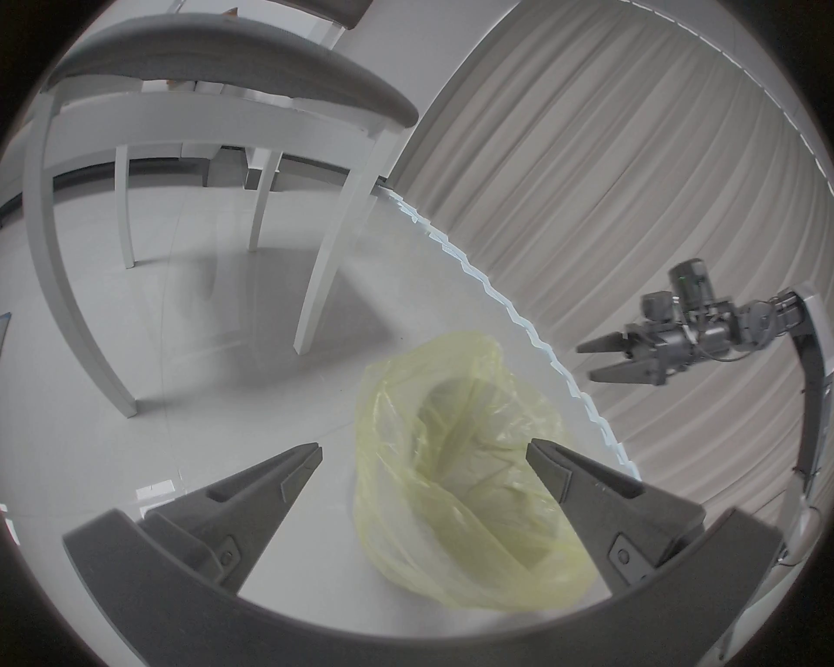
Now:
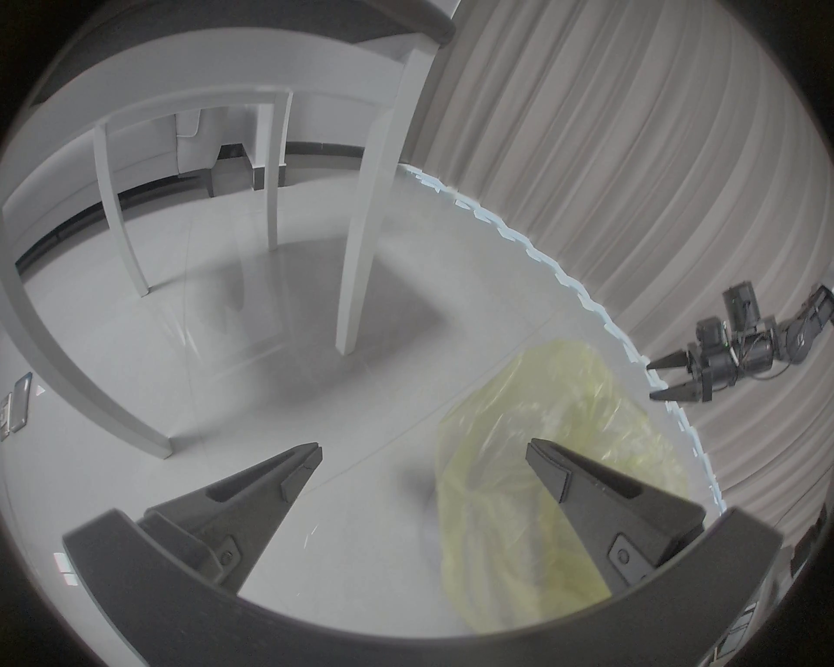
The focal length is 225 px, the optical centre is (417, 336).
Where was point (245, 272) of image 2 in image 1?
[223, 267]
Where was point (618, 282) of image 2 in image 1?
[564, 324]
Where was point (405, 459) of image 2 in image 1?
[340, 450]
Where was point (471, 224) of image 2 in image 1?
[438, 257]
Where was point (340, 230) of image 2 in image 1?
[314, 243]
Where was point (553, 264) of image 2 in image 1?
[506, 303]
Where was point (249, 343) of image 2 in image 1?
[218, 331]
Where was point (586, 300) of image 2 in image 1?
[534, 338]
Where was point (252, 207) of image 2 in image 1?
[240, 206]
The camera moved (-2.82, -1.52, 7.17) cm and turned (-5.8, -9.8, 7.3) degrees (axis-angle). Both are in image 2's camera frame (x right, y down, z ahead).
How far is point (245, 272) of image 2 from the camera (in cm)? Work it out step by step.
In image 1: (223, 267)
Lens distortion: too large to triangulate
Estimated depth ~ 42.5 cm
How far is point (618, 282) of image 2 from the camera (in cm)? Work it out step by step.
In image 1: (564, 324)
Lens distortion: too large to triangulate
Estimated depth ~ 89.3 cm
